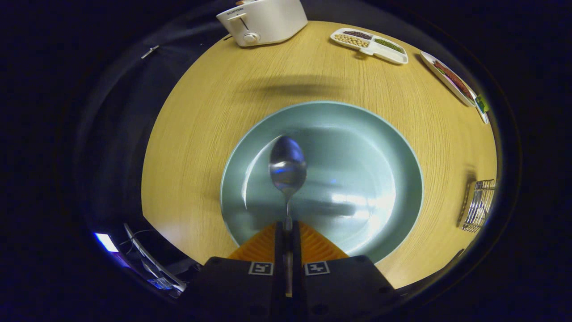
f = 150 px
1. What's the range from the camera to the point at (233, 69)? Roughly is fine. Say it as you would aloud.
twenty-one centimetres
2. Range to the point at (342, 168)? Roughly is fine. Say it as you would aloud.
fourteen centimetres
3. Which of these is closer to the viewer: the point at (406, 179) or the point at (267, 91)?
the point at (406, 179)
